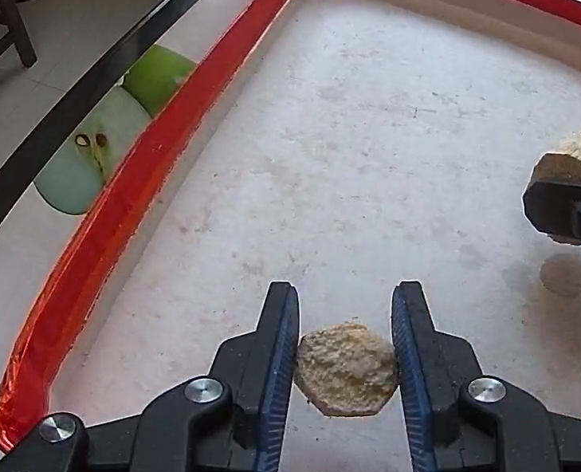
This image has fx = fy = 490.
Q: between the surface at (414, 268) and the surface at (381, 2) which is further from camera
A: The surface at (381, 2).
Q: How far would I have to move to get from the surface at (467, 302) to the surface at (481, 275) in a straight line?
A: 0.013 m.
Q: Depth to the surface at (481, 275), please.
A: 0.172 m.
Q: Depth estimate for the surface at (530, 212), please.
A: 0.155 m.
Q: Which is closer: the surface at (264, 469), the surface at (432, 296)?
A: The surface at (264, 469).
